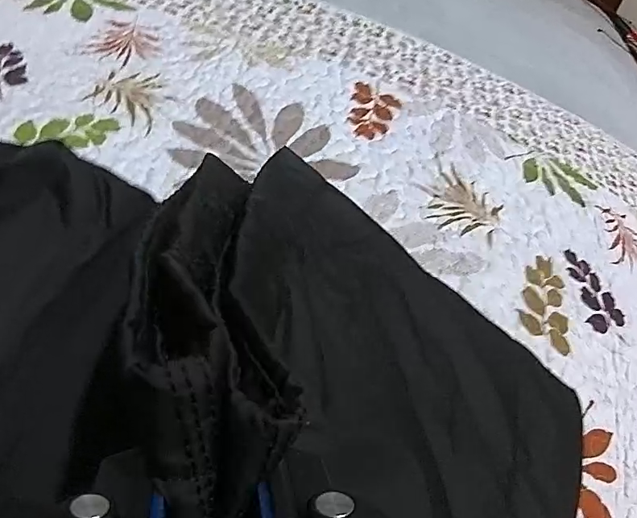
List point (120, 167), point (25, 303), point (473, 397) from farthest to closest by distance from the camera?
point (120, 167) > point (473, 397) > point (25, 303)

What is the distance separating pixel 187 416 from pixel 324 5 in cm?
69.6

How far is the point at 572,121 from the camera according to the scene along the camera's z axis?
651 mm

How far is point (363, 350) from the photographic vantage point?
0.28 m

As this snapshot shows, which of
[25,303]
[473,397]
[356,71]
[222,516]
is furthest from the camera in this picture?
[356,71]

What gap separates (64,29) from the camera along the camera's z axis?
0.46 m

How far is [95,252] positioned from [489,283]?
295 mm

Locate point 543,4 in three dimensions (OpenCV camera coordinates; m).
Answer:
(0.629, -0.659, 1.086)

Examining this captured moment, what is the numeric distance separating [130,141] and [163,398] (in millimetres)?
344

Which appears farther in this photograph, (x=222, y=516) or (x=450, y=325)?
(x=450, y=325)

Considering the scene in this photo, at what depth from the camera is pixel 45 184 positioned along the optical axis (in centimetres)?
27.5

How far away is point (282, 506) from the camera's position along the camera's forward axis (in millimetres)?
79

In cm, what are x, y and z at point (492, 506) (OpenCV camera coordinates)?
(10.6, 13.5, 24.4)

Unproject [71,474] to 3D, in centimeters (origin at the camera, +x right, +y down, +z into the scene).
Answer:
(-11.2, 10.2, 19.4)

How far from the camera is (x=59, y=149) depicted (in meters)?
0.28

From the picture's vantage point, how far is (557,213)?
48.4 cm

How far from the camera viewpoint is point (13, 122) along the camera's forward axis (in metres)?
0.35

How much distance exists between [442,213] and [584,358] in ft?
0.58

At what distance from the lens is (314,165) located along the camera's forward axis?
16.93 inches

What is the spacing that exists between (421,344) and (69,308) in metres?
0.21

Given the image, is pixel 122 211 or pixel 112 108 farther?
pixel 112 108
